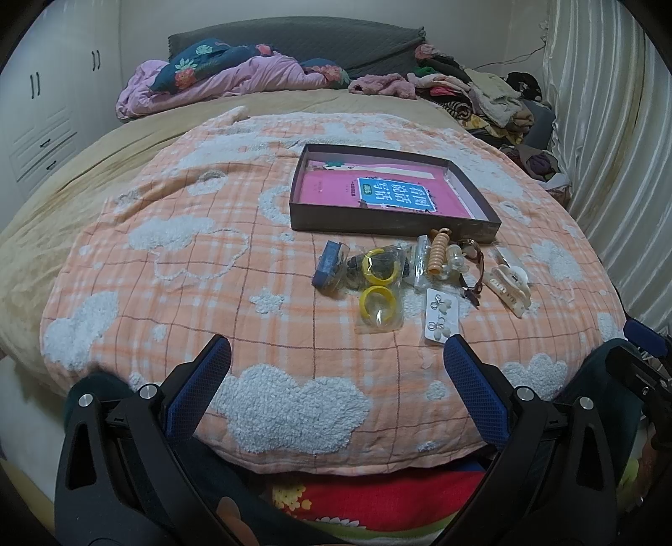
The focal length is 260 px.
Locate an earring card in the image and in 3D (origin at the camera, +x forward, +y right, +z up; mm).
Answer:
(440, 318), at (243, 106, -52)

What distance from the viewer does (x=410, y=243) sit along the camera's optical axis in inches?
12.82

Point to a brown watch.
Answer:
[475,269]

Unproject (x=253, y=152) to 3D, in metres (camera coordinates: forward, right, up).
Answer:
(0.495, -0.174, 0.245)

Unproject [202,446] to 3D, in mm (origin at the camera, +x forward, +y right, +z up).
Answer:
(185, -132, -177)

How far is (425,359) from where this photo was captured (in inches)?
8.71

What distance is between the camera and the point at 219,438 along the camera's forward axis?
0.187 metres

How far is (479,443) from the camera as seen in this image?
0.219 meters

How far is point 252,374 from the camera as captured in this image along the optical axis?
20.8 centimetres

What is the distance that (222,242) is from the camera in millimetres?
294

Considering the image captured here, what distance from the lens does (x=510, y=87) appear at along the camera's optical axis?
4.214 feet

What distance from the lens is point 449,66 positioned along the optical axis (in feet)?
4.422

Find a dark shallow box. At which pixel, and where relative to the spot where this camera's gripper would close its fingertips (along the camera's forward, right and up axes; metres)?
(391, 223), offset (0.189, 0.071, 0.090)

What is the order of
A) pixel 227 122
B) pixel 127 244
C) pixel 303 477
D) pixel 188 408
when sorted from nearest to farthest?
1. pixel 188 408
2. pixel 303 477
3. pixel 127 244
4. pixel 227 122

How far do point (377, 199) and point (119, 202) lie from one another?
468 mm

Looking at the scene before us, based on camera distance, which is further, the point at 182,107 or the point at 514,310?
the point at 182,107

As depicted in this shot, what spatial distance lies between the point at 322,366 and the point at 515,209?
1.611 feet

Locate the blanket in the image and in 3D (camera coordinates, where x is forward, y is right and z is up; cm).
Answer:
[189,273], at (26.3, -16.7, -0.7)

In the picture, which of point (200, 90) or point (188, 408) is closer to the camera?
point (188, 408)

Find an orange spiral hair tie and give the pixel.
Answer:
[439, 252]

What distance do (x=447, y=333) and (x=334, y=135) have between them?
57.6 cm

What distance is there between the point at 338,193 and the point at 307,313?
0.217 meters

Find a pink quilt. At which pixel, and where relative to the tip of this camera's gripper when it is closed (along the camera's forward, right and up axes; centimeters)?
[210,84], offset (95.2, -71.5, 108.3)
